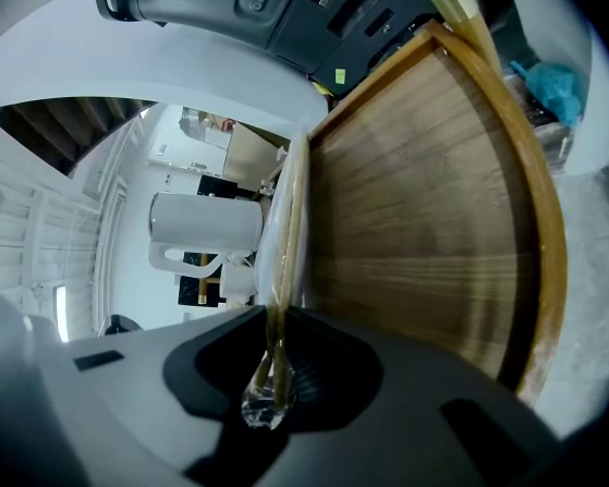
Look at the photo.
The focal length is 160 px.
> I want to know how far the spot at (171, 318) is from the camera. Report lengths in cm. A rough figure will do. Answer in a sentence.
The spot at (171, 318) has a depth from the camera of 232 cm.
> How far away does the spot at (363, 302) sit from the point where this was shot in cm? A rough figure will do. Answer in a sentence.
The distance between the camera and the spot at (363, 302) comes out to 13 cm.
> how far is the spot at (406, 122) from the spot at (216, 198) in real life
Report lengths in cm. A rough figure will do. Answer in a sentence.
Taking depth into account, the spot at (216, 198) and the spot at (406, 122) are 37 cm apart.
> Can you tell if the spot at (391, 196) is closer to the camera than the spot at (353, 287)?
Yes.
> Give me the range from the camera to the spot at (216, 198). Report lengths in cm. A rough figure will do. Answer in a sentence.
The range from the camera to the spot at (216, 198) is 34 cm.
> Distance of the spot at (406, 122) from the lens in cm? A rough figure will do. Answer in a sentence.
From the look of it, the spot at (406, 122) is 10 cm from the camera.
